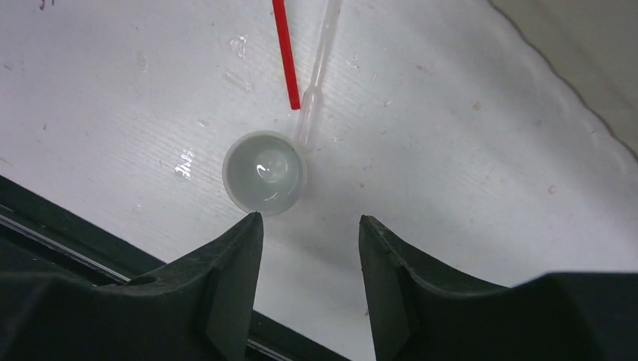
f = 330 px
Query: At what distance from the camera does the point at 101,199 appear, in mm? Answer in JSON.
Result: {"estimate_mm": 210}
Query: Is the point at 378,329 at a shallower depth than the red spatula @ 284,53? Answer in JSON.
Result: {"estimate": true}
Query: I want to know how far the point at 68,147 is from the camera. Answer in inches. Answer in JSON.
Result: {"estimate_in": 8.0}
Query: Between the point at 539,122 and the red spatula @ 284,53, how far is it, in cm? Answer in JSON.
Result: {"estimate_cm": 16.9}
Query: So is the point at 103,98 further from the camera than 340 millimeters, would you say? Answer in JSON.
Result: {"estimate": false}
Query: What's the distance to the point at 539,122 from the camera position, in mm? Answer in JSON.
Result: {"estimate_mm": 210}
